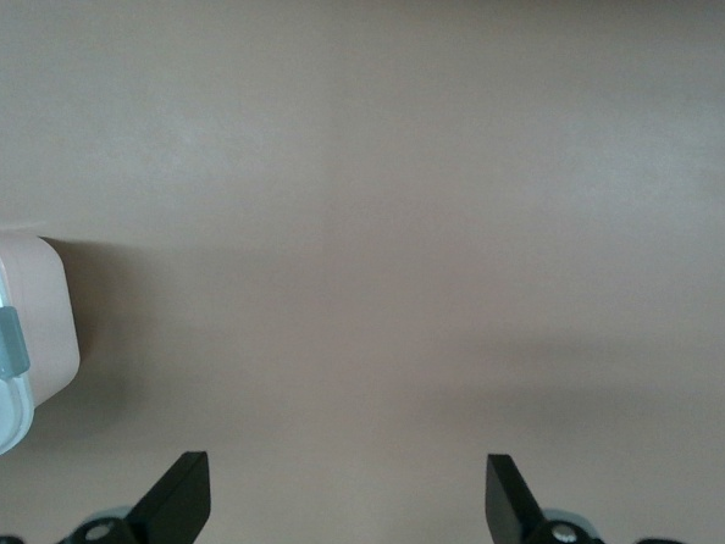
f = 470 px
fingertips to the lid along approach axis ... 27.9cm
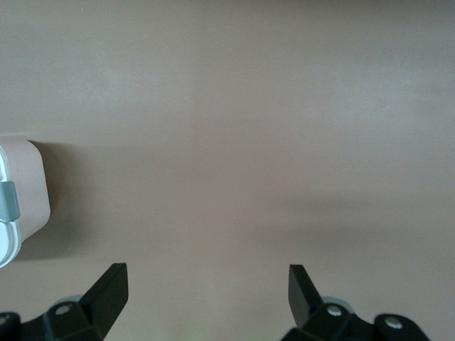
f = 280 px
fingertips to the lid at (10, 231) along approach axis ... 27.9cm
